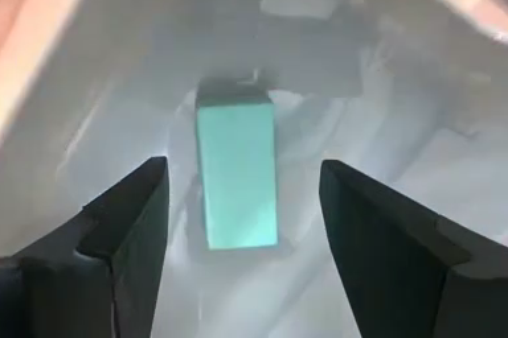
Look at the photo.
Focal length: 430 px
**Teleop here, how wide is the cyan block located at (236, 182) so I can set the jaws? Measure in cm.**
3.1 cm

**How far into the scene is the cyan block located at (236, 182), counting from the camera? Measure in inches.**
6.7 in

